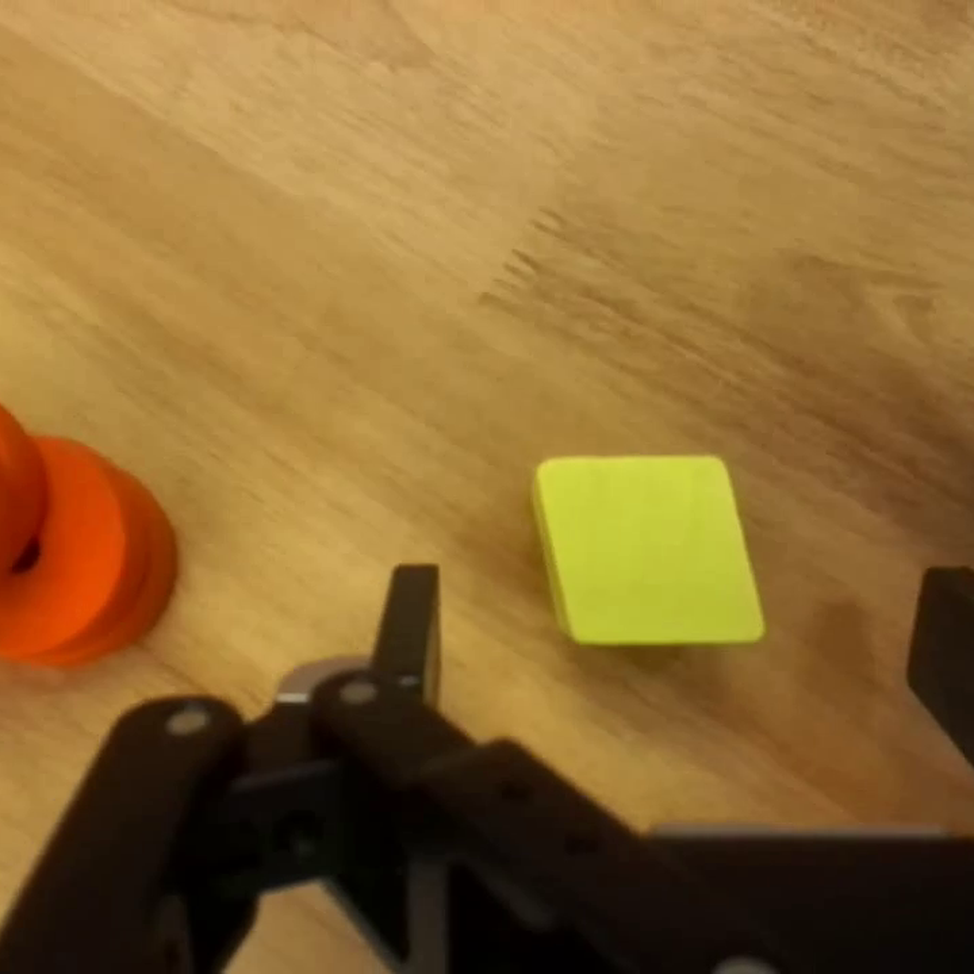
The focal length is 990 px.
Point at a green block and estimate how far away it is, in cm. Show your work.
Pixel: (654, 586)
Edge pixels: (546, 551), (746, 550)
Apparent size = √((746 − 546)² + (551 − 550)²) = 200 px
Physical size ≈ 3.0 cm
Distance = focal length × physical size / apparent size = 990 × 3.0 / 200 = 14.8 cm
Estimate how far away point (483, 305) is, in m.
0.186
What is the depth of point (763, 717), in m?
0.178
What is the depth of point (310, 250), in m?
0.187
